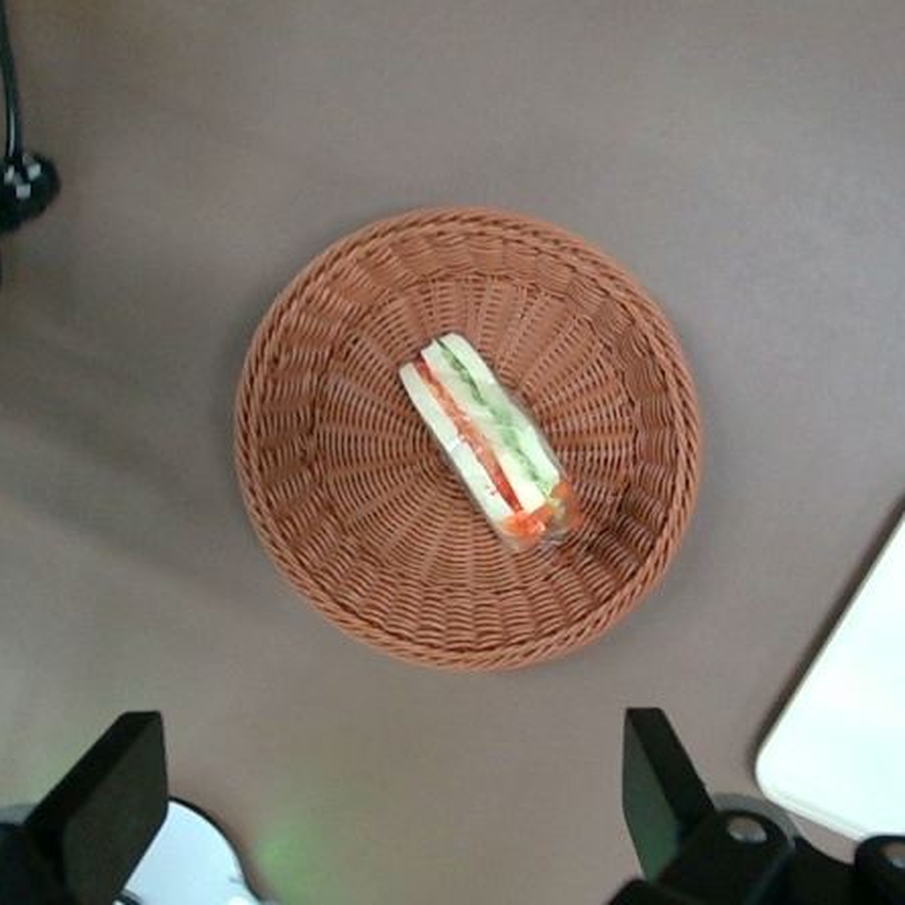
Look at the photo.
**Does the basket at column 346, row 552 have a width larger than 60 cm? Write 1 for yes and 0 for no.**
0

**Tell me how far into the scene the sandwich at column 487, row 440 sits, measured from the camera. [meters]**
0.442 m.

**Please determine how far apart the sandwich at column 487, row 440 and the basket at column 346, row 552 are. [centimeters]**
16.4 cm.

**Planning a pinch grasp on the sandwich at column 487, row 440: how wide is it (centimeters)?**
5.0 cm.

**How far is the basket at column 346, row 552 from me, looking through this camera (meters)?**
0.549 m.

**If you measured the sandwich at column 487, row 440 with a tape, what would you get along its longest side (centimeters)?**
14.8 cm.

